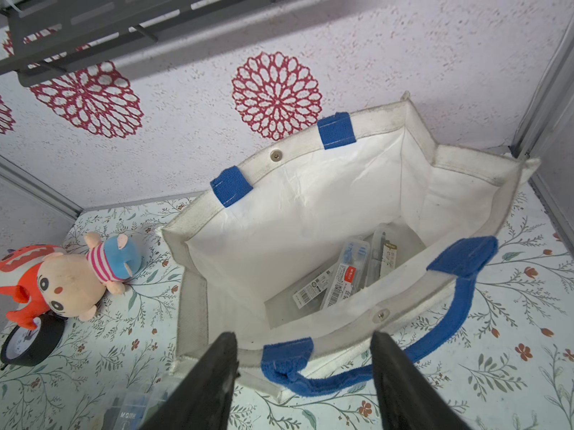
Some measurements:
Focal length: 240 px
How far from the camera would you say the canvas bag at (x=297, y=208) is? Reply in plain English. I'd estimate 356 millimeters.
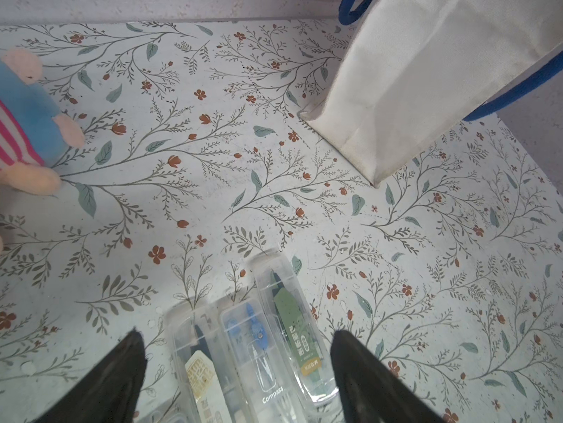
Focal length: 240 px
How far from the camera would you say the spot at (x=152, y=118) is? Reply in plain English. I'd estimate 270 millimeters.
